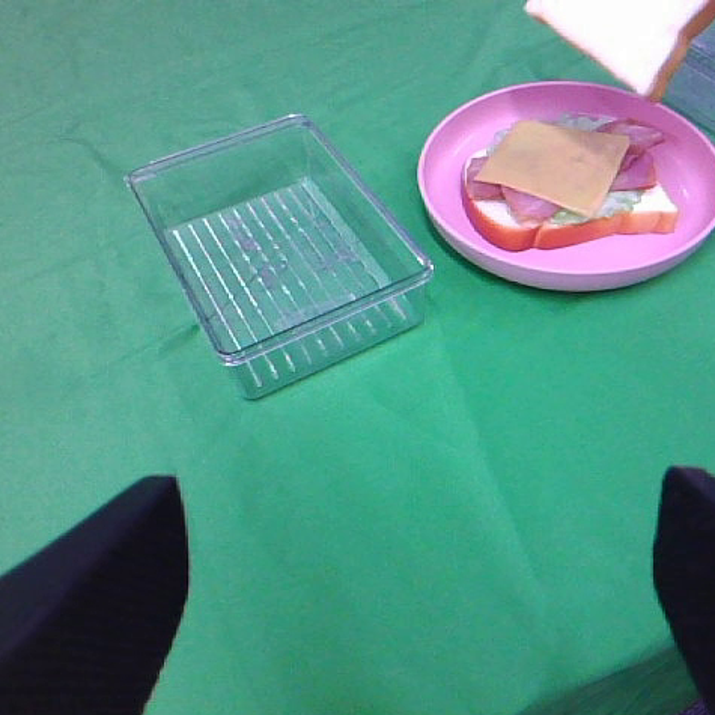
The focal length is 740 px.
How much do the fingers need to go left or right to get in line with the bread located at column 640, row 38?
right: 12.9 centimetres

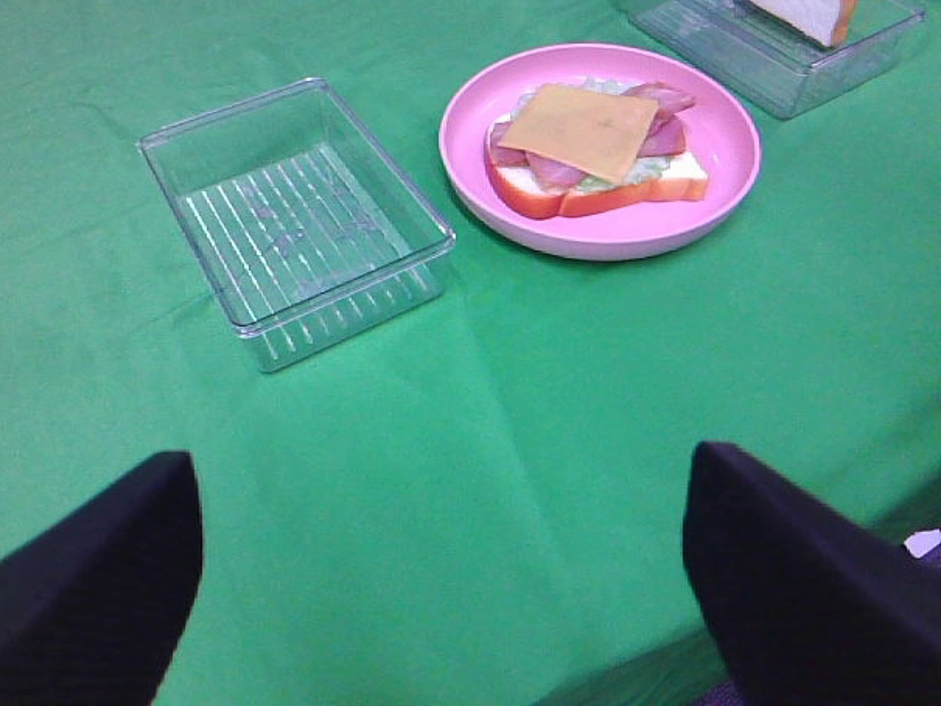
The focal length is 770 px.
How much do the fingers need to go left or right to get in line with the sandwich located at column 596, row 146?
right: 10.9 centimetres

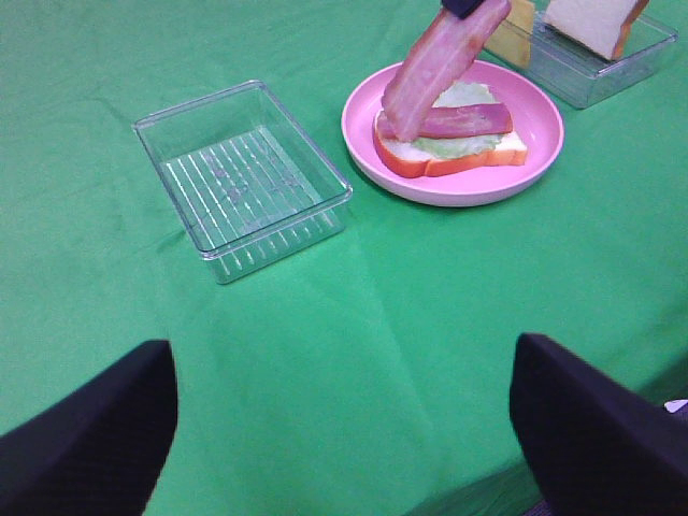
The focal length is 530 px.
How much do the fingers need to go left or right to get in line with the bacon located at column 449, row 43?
right: 9.1 centimetres

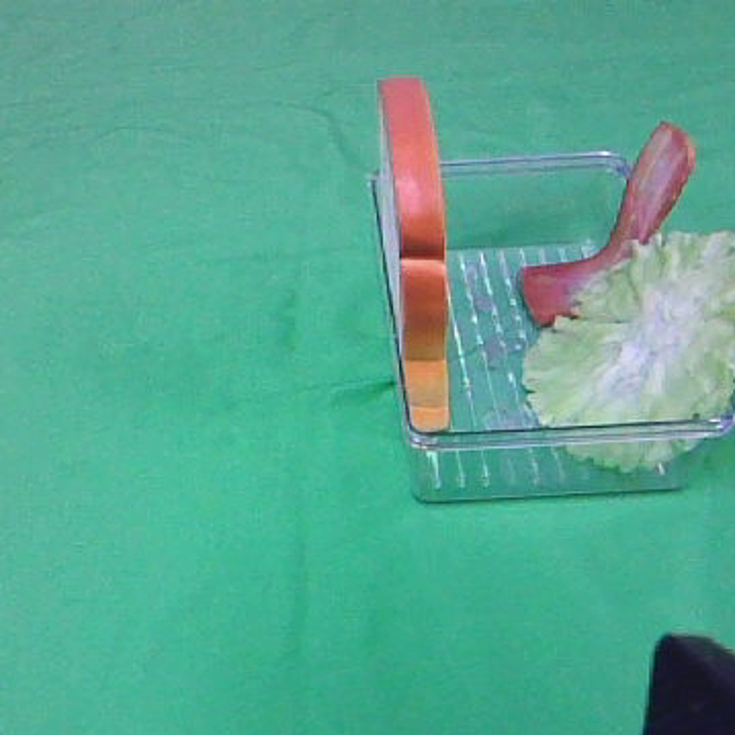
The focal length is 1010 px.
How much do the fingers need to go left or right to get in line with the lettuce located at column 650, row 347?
right: 16.0 centimetres

